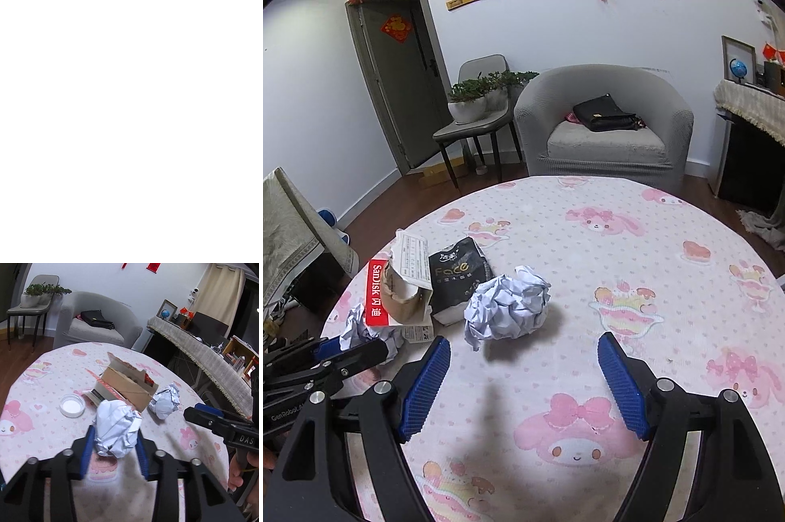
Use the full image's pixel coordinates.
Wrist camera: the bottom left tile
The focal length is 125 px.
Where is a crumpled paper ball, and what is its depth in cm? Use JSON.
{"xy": [117, 427], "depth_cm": 10.1}
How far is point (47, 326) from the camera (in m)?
1.210
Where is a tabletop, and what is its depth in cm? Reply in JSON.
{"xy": [44, 425], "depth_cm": 11.5}
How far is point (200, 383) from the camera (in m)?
1.024
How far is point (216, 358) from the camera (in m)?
0.643
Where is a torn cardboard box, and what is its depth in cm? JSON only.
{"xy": [127, 386], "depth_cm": 12.9}
